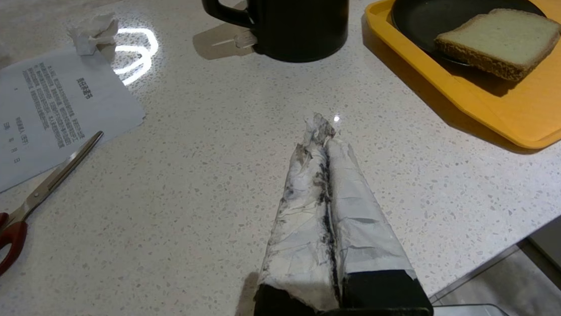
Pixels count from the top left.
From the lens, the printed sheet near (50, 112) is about 44 centimeters away.
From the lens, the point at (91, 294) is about 29 centimeters away.
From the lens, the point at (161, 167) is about 37 centimeters away.
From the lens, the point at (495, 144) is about 34 centimeters away.
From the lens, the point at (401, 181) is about 32 centimeters away.
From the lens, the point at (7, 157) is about 40 centimeters away.
